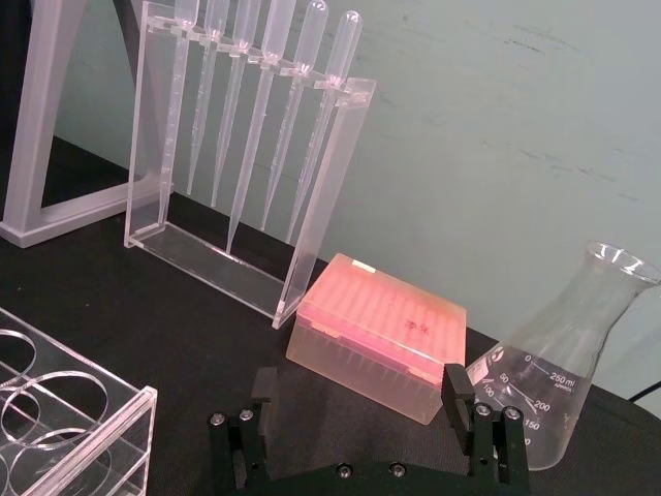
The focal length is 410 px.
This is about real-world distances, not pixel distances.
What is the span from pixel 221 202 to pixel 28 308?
0.54 metres

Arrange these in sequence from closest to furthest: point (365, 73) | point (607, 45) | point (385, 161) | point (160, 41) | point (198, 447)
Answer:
point (198, 447) → point (160, 41) → point (607, 45) → point (365, 73) → point (385, 161)

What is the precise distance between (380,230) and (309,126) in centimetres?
21.6

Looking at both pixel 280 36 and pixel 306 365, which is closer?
pixel 280 36

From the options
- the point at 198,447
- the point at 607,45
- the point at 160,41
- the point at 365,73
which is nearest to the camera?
the point at 198,447

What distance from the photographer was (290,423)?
0.822 feet

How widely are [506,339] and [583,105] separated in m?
0.43

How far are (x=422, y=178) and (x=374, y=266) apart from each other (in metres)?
0.19

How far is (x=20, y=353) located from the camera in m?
0.23

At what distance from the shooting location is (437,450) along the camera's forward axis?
26.5cm

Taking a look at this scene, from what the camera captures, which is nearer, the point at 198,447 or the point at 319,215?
the point at 198,447

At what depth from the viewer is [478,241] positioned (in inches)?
26.23

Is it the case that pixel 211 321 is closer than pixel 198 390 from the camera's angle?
No

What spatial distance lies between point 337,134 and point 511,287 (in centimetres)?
54.1

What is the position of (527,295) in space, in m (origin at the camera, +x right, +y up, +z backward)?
(0.331, -0.078, -0.679)

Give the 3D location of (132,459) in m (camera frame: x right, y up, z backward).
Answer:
(-0.081, -0.087, -0.166)

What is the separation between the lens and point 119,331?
27.3 cm

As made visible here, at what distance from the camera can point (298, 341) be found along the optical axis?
0.920ft

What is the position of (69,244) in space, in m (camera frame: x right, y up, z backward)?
(-0.213, 0.004, -0.331)

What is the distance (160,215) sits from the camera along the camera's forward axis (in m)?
0.36

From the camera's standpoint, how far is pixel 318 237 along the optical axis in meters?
0.32

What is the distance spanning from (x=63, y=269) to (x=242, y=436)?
25.2 centimetres

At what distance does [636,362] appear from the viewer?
2.176ft
